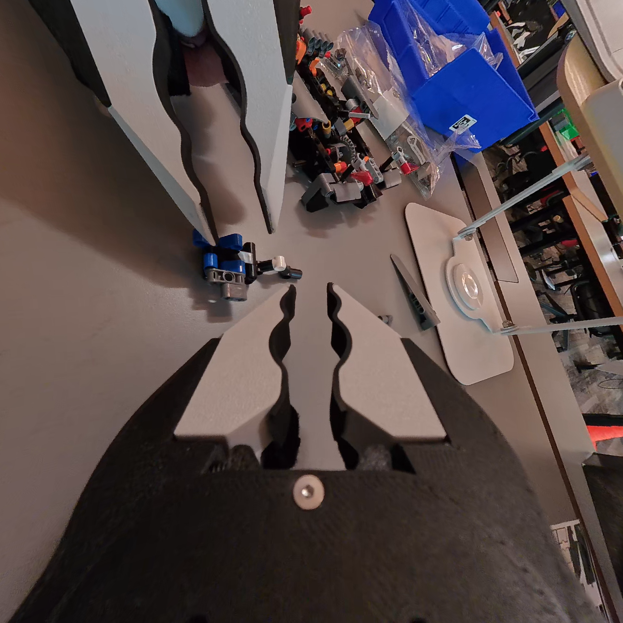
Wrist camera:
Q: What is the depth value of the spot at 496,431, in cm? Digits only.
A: 6.4
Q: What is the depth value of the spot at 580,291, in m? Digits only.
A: 2.461
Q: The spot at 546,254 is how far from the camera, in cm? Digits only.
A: 350.2
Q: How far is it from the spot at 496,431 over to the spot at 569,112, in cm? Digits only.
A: 29.5
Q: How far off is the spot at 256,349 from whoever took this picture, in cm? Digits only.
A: 8.8
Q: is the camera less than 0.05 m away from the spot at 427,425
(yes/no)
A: No
